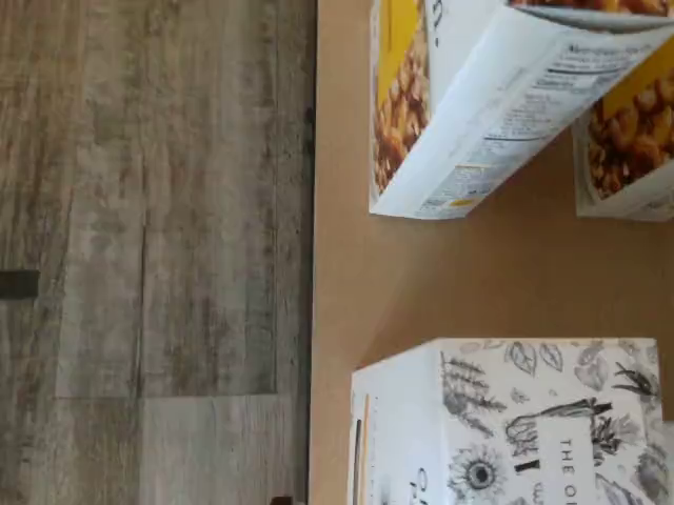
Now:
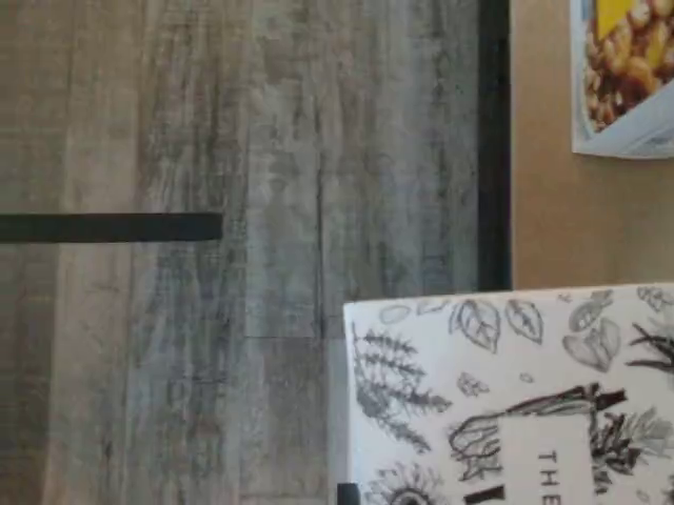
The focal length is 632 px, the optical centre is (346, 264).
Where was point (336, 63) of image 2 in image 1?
[166, 126]
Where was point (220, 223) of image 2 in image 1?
[36, 281]
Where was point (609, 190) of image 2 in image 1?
[402, 248]
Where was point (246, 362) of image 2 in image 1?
[56, 424]
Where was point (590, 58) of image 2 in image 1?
[375, 127]
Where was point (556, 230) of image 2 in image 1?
[353, 285]
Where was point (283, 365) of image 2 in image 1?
[95, 427]
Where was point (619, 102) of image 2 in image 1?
[386, 165]
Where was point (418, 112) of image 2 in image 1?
[246, 174]
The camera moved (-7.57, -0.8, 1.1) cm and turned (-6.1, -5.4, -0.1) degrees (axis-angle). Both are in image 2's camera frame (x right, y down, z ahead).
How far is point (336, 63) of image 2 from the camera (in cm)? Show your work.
Match in image 1: (166, 126)
Lens distortion: small
Corrected for the turn = (166, 126) rotated by (6.1, 5.4, 0.1) degrees = (225, 57)
Parallax in x = 225 - 336 = -111 px
Pixels from centre = 225 - 346 = -121 px
Depth = (focal length * move right - pixels from centre * move ahead) / parallax = (632 * (-7.57) - (-121) * 1.1) / (-111) = (-4784.24 - (-133.1)) / (-111) = -4651.14 / (-111) = 41.9 cm
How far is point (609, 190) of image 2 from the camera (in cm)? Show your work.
Match in image 1: (402, 248)
Lens distortion: small
Corrected for the turn = (402, 248) rotated by (6.1, 5.4, 0.1) degrees = (464, 180)
Parallax in x = 464 - 609 = -145 px
Pixels from centre = 464 - 346 = 118 px
Depth = (focal length * move right - pixels from centre * move ahead) / parallax = (632 * (-7.57) - 118 * 1.1) / (-145) = (-4784.24 - 129.8) / (-145) = -4914.04 / (-145) = 33.9 cm
